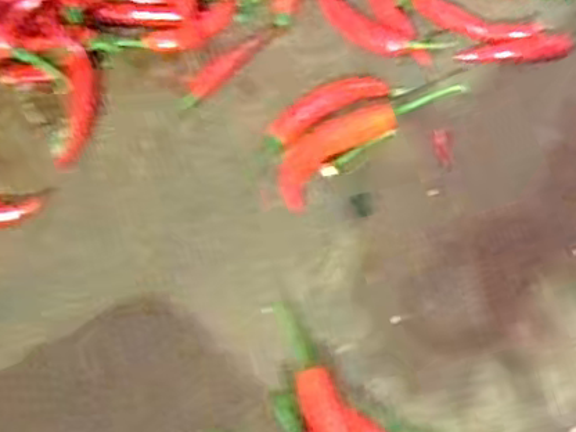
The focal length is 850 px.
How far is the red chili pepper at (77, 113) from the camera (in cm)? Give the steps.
Endpoints: (81, 47), (69, 164)
Real size ~ 8.9 cm
Size in pixels = sqrt((81 - 69)**2 + (164 - 47)**2) = 118 px
Distance from the camera = focal length * real size / size in pixels = 850 * 8.9 / 118 = 64.1 cm
